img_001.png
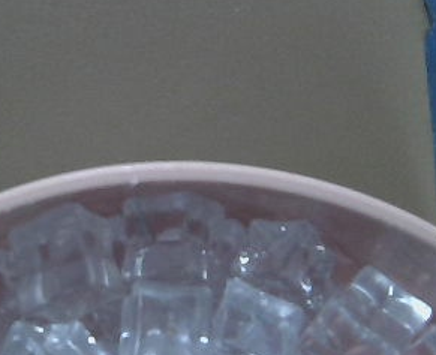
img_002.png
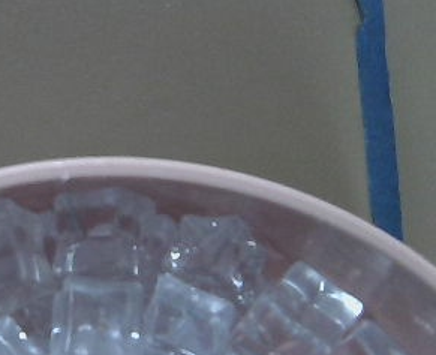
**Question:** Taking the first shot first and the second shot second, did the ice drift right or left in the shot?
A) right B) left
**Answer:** B

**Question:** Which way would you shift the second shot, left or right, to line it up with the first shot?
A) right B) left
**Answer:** A

